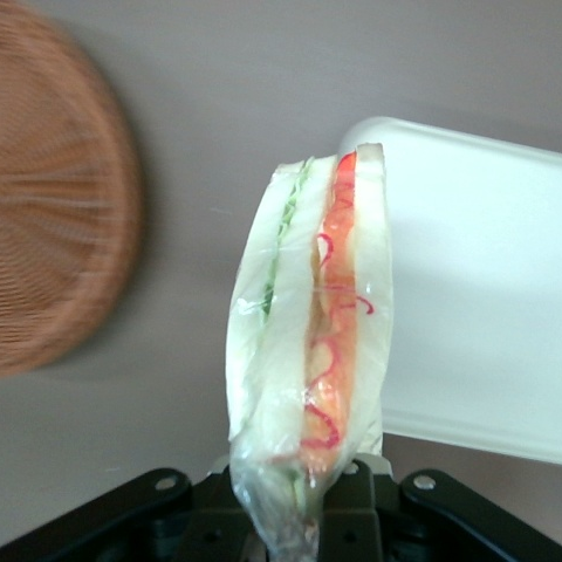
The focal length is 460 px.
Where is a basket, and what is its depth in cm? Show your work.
Position in the image: (38, 199)
Edge pixels: (56, 26), (56, 357)
Apparent size = 357 - 26 = 331 px
Real size ≈ 23.8 cm
Depth = focal length * real size / apparent size = 460 * 23.8 / 331 = 33.1 cm
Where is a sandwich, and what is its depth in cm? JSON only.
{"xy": [313, 353], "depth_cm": 11.1}
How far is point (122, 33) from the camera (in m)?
0.348
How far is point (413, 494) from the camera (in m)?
0.106
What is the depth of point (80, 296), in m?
0.361
